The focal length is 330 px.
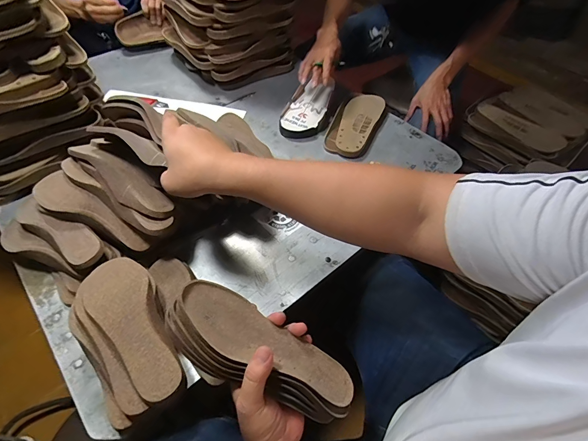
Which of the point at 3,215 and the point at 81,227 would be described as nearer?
the point at 81,227

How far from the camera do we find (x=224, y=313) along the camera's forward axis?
408 mm

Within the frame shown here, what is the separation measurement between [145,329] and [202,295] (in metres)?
0.119

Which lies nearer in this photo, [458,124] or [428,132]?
[428,132]

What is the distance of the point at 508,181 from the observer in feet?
1.008

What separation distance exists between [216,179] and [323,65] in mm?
500

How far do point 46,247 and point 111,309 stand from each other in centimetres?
22.5

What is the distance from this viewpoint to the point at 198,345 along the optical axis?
14.42 inches

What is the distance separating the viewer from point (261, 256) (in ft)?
2.060

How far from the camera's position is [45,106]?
0.663m

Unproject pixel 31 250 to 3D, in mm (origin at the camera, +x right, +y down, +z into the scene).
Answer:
(-450, 52, 575)

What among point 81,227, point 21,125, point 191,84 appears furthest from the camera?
point 191,84

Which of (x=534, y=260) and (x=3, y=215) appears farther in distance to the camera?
(x=3, y=215)

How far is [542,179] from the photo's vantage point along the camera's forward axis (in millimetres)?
284

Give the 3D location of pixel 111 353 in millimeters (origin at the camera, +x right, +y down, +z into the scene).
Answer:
(-239, 174, 435)

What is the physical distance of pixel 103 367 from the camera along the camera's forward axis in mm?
434

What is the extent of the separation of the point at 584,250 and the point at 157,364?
45.9 centimetres

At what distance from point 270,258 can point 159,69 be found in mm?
742

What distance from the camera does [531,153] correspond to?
901 mm

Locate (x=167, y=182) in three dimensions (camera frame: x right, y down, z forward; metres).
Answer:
(-0.175, -0.053, 0.461)

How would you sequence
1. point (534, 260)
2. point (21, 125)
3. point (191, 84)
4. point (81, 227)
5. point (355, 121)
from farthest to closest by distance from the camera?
point (191, 84), point (355, 121), point (21, 125), point (81, 227), point (534, 260)

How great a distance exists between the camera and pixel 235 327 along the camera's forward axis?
0.406 metres

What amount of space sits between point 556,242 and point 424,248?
0.142m
